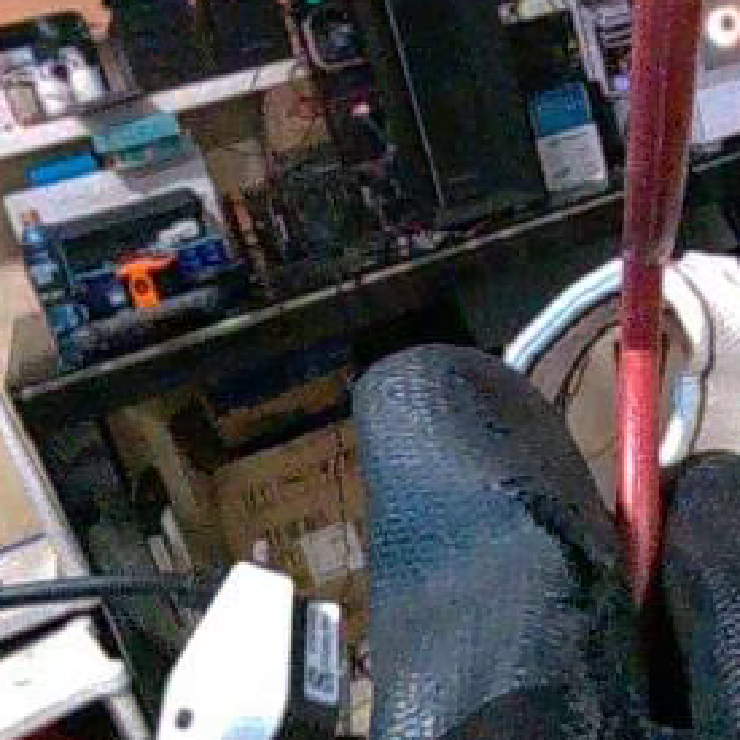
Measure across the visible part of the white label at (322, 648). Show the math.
Real span ~ 2.1 cm
Opposite edges: (322, 604), (322, 703)
Span in the image = 703 - 604 = 99 px
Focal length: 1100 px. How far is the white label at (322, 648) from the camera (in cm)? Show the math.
Depth = focal length * real span / span in the image = 1100 * 2.1 / 99 = 23.3 cm
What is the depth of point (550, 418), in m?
0.081
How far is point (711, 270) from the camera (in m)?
0.117
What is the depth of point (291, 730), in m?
0.216
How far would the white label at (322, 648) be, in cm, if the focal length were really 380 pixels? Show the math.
Depth = focal length * real span / span in the image = 380 * 2.1 / 99 = 8.1 cm
